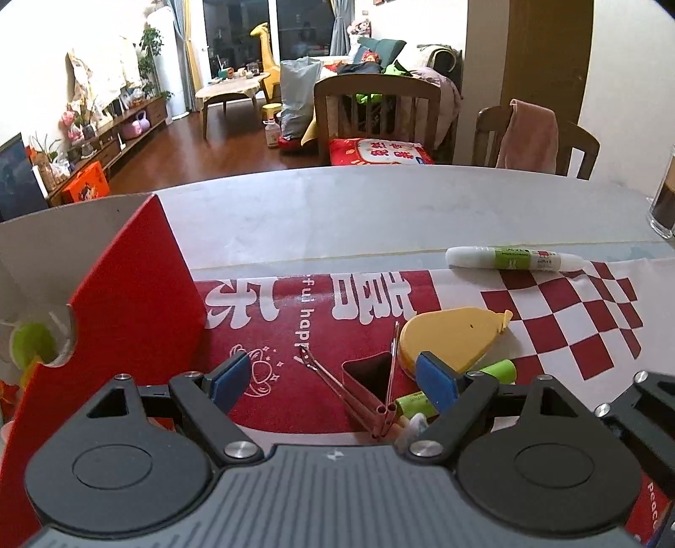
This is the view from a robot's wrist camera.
**depth check: the spot at pixel column 233, row 96 vs the spot at pixel column 105, row 192, which is farther
Answer in a sentence.**
The farther one is the spot at pixel column 233, row 96.

**Under 2 metres from the camera, the spot at pixel column 395, row 78? Write 1 for yes and 0 for no.**
1

**In terms of distance to the camera, which is greater: the spot at pixel column 320, row 87 or the spot at pixel column 417, row 218? Answer in a sentence.**
The spot at pixel column 320, row 87 is deeper.

**What's the distance from my viewpoint to the spot at pixel column 238, row 71? Roughly is fine. Tell me briefly.**
Somewhere near 3.1 metres.

